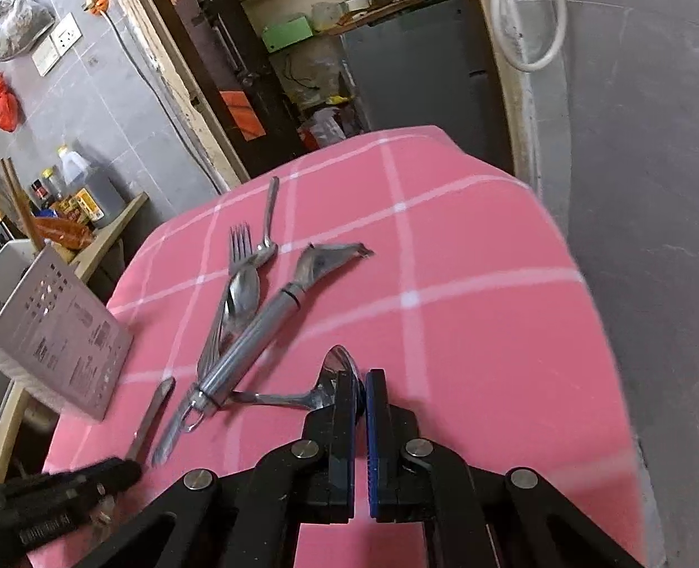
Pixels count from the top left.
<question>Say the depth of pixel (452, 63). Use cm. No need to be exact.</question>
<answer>89 cm</answer>
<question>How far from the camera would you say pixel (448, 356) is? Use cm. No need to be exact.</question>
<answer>15 cm</answer>
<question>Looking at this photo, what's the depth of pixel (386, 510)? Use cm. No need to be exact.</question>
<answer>6 cm</answer>
